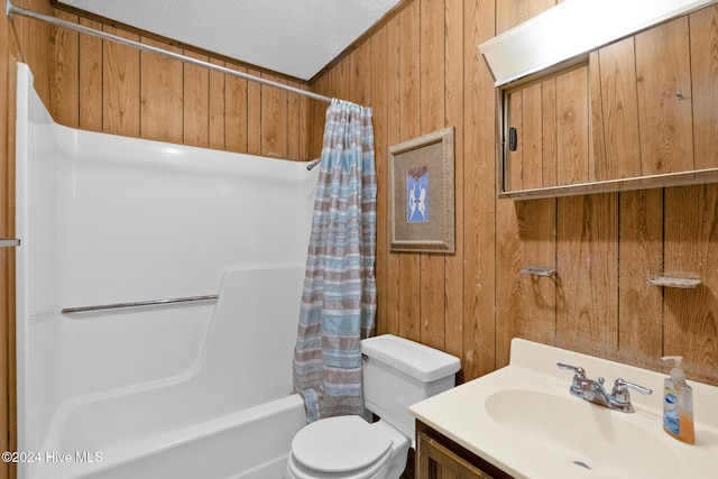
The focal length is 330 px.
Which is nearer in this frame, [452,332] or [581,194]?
[581,194]

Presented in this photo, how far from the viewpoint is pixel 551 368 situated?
109 centimetres

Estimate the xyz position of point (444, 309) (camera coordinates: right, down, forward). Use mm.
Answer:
(385, 312, 1465)

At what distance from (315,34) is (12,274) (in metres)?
1.82

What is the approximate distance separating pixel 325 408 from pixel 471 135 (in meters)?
1.49

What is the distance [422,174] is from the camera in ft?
5.15

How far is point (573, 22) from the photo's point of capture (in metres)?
1.00

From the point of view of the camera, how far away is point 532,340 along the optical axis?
1.17 m

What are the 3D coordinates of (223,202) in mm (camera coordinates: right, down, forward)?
(-879, -241, 2123)

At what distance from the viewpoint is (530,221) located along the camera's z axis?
118 centimetres

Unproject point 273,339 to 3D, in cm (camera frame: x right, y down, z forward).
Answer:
(-59, 68, 224)

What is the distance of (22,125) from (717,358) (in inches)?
82.5

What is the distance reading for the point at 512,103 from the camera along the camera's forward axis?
121 centimetres

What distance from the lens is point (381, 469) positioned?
1.22m

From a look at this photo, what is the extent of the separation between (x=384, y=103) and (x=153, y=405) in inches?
84.1

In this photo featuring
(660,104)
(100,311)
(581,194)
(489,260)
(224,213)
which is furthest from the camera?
(224,213)

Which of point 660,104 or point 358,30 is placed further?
point 358,30

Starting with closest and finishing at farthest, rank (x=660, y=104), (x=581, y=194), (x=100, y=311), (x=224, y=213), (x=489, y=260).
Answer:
(x=660, y=104) < (x=581, y=194) < (x=489, y=260) < (x=100, y=311) < (x=224, y=213)

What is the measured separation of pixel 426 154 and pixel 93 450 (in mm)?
2197

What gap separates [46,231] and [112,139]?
2.03 feet

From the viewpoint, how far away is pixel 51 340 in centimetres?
152

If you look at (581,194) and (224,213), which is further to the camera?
(224,213)

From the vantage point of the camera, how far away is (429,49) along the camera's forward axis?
5.04ft
